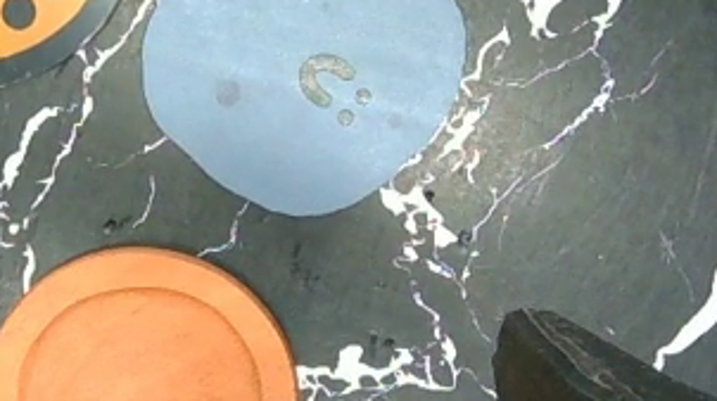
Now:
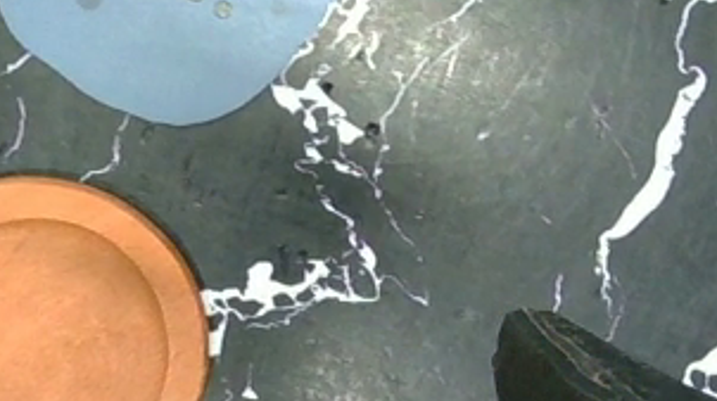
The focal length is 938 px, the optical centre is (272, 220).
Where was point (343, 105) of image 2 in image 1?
[441, 212]
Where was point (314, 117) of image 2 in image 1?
[415, 220]
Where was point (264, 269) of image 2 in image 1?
[355, 352]
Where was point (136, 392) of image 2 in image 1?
out of view
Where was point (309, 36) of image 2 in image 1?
[419, 149]
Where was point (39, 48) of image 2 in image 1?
[175, 133]
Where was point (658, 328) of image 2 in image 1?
out of view
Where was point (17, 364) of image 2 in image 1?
out of view
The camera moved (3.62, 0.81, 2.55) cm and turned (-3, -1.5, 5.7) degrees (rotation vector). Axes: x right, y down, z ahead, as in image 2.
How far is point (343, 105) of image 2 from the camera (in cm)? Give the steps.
Same point in image 1: (441, 212)
Lens distortion: small
Without the rotation = (441, 212) rotated by (3, 1.5, -5.7) degrees = (463, 145)
Shift in x = 463 - 343 = 120 px
Pixels from centre = 463 - 272 = 191 px
Depth = (focal length * move right - pixels from centre * move ahead) / shift = (938 * 3.62 - 191 * 2.55) / 120 = (3395.56 - 487.05) / 120 = 2908.51 / 120 = 24.2 cm
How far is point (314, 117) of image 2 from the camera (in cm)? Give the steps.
Same point in image 1: (415, 220)
Lens distortion: small
Without the rotation = (415, 220) rotated by (3, 1.5, -5.7) degrees = (437, 155)
Shift in x = 437 - 314 = 123 px
Pixels from centre = 437 - 272 = 165 px
Depth = (focal length * move right - pixels from centre * move ahead) / shift = (938 * 3.62 - 165 * 2.55) / 123 = (3395.56 - 420.75) / 123 = 2974.81 / 123 = 24.2 cm
